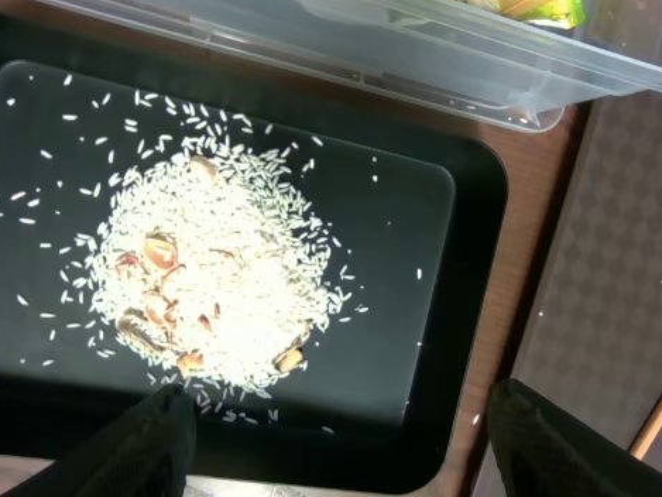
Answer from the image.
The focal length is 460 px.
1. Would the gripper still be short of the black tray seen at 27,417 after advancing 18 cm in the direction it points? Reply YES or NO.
NO.
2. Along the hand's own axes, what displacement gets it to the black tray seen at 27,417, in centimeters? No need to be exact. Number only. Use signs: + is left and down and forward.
(16, 11, 10)
